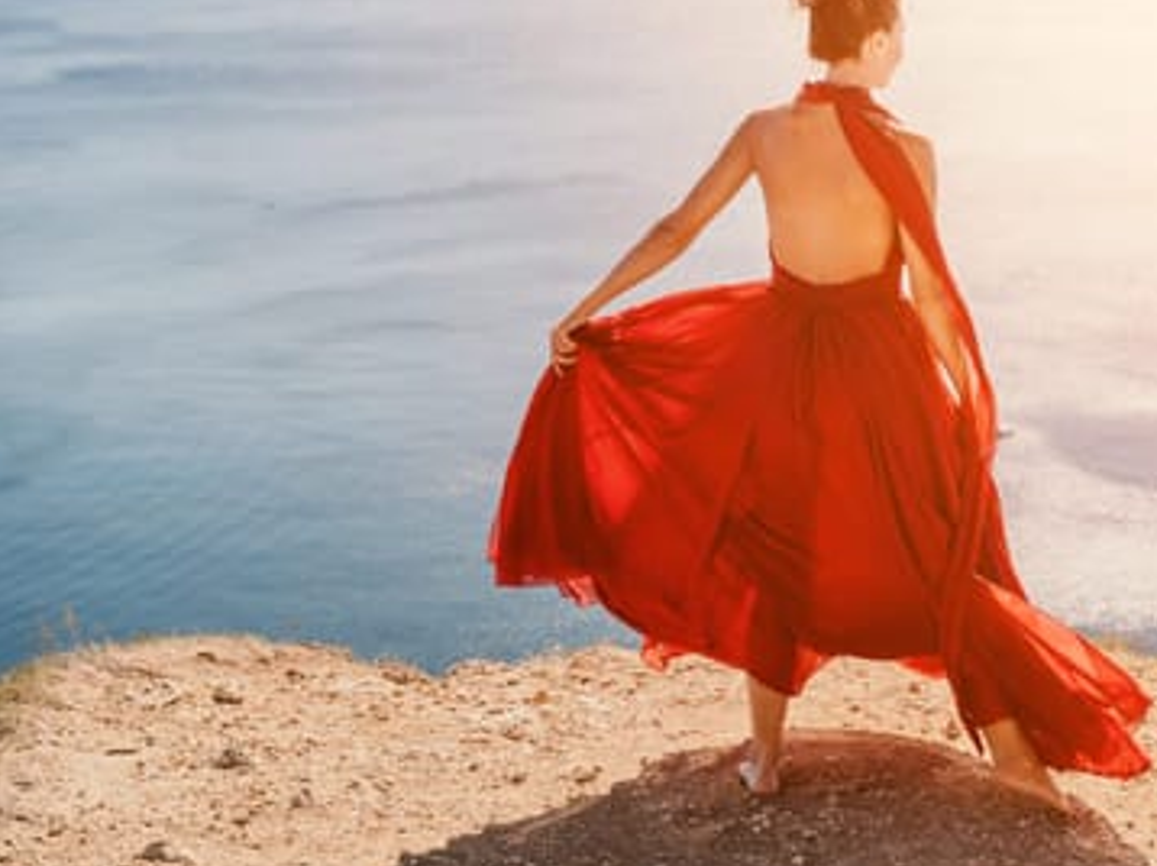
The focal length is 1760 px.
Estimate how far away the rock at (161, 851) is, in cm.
615.2
